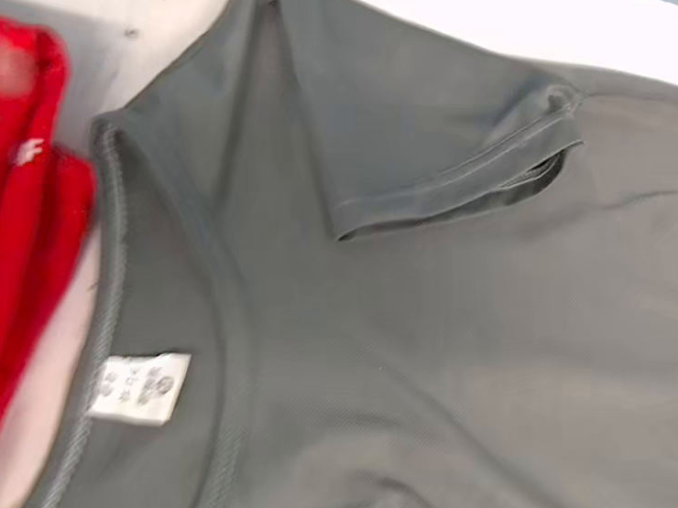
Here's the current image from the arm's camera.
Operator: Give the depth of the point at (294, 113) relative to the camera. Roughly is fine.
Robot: Roughly 33 centimetres.
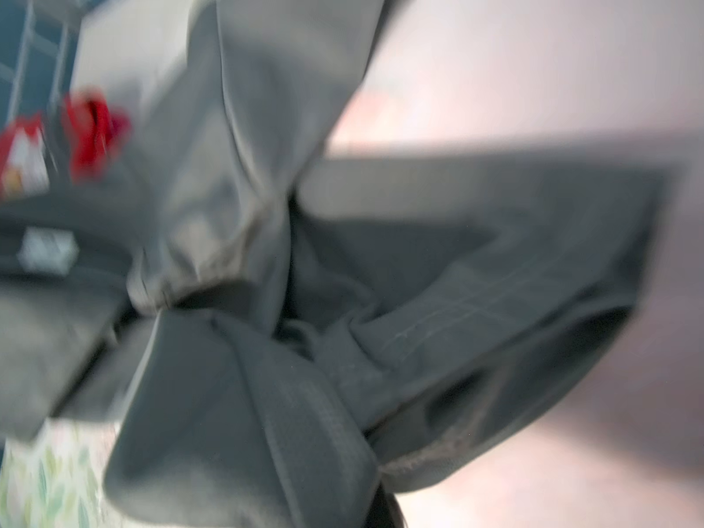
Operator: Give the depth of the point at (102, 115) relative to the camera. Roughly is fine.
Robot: Roughly 28 centimetres.
